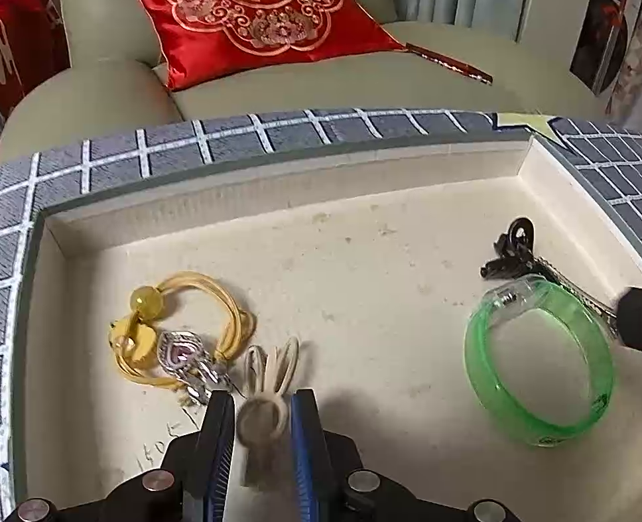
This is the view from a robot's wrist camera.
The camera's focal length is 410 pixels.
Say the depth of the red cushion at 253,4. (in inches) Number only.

22.6

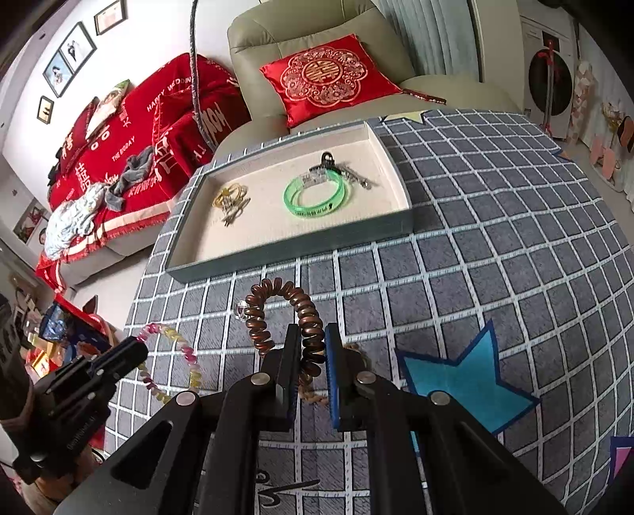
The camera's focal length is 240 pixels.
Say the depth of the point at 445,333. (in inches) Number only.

6.6

